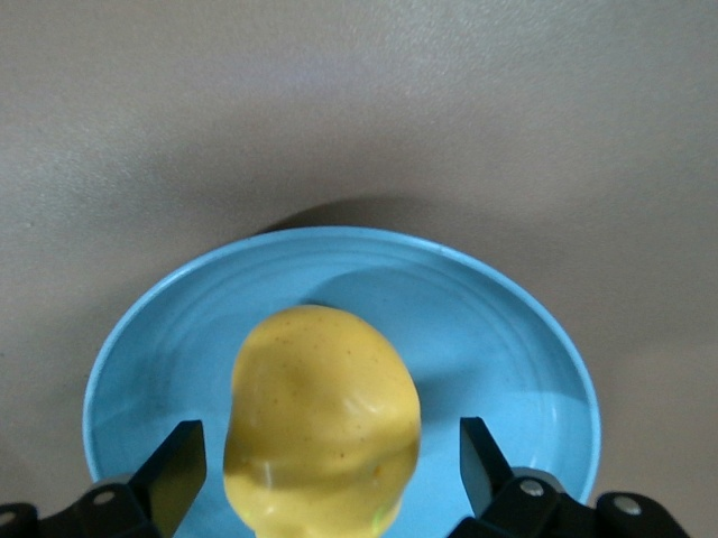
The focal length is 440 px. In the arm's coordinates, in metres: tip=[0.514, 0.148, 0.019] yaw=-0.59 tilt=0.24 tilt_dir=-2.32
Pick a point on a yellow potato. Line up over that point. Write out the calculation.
Yellow potato: at (323, 420)
Going straight down, the gripper lands at: (333, 428)
Gap right in the image: about 0.000 m
Gap up in the image: about 0.025 m
Image right, in the arm's axes = (cos(yaw), sin(yaw)) = (cos(-0.59), sin(-0.59)) = (0.831, -0.556)
Image up, in the arm's axes = (-sin(yaw), cos(yaw)) = (0.556, 0.831)
Move = gap right * image right + gap up * image up = 0.000 * (0.831, -0.556) + 0.025 * (0.556, 0.831) = (0.014, 0.021) m
Goal = tip + move = (0.514, 0.148) + (0.014, 0.021) = (0.528, 0.169) m
Length of the move = sqrt(0.014^2 + 0.021^2) = 0.025 m
Already lined up (within 0.02 m)? 0.025 >= 0.02, so no
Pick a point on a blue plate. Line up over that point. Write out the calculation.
Blue plate: at (505, 337)
Going straight down, the gripper lands at: (333, 428)
Gap right in the image: about 0.065 m
Gap up in the image: about 0.030 m
Image right, in the arm's axes = (cos(yaw), sin(yaw)) = (cos(-0.59), sin(-0.59)) = (0.831, -0.556)
Image up, in the arm's axes = (-sin(yaw), cos(yaw)) = (0.556, 0.831)
Move = gap right * image right + gap up * image up = 0.065 * (0.831, -0.556) + 0.030 * (0.556, 0.831) = (0.071, -0.011) m
Goal = tip + move = (0.514, 0.148) + (0.071, -0.011) = (0.585, 0.137) m
Length of the move = sqrt(0.071^2 + (-0.011)^2) = 0.072 m
Already lined up (within 0.02 m)? 0.072 >= 0.02, so no
